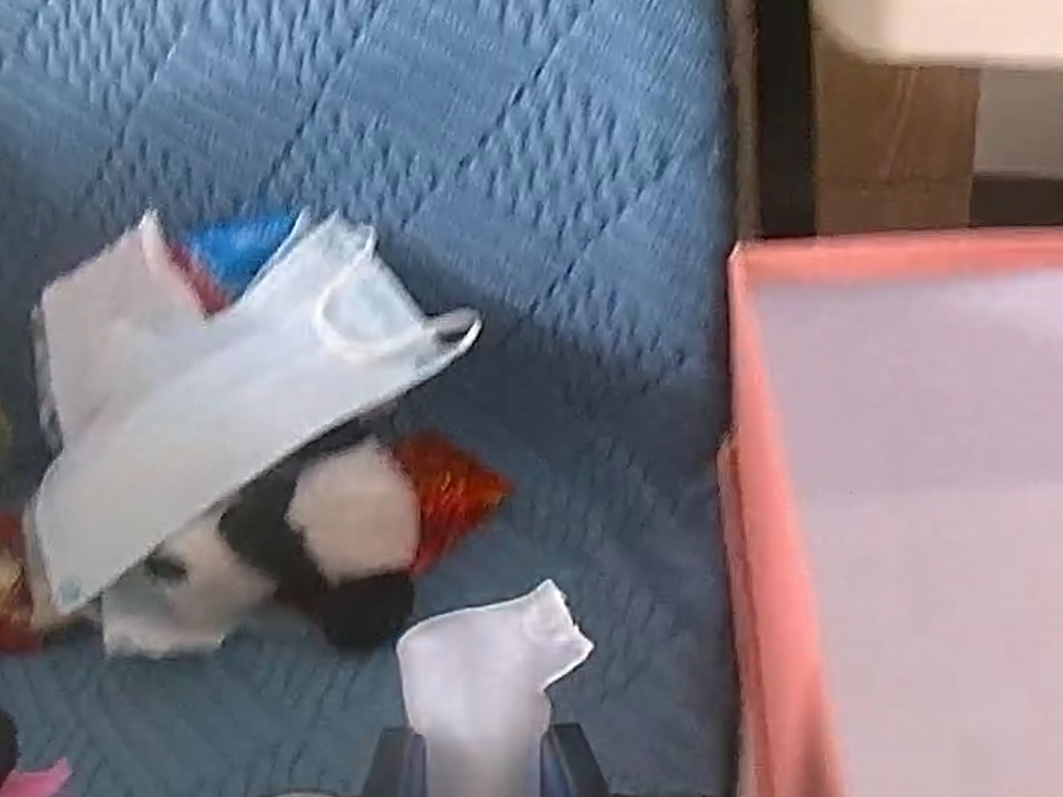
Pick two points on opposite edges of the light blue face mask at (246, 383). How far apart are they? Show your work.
True span ~ 17.8 cm
Opposite edges: (29, 528), (399, 282)
Span in the image = sqrt((399 - 29)**2 + (528 - 282)**2) = 444 px
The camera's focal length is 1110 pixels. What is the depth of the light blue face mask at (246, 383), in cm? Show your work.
Depth = focal length * true span / span in the image = 1110 * 17.8 / 444 = 44.5 cm
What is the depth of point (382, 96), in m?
0.40
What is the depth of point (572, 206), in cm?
40.1
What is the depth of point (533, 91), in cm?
37.8
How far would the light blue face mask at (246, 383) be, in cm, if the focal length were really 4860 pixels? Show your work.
Depth = focal length * true span / span in the image = 4860 * 17.8 / 444 = 194.8 cm
